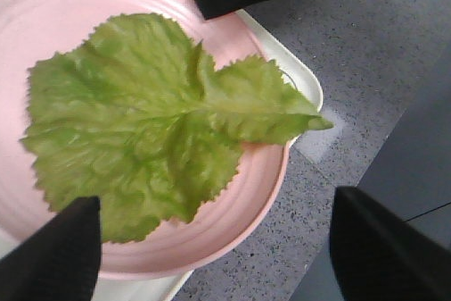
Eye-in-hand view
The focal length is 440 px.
### If this photo were cropped to just its right half, would most of the leaf survive the crop?
a: no
b: yes
a

### Suppose the leaf was the goal and the gripper had been traveling to the right as the camera sees it. Has it overshot or stopped short?
a: stopped short
b: overshot
b

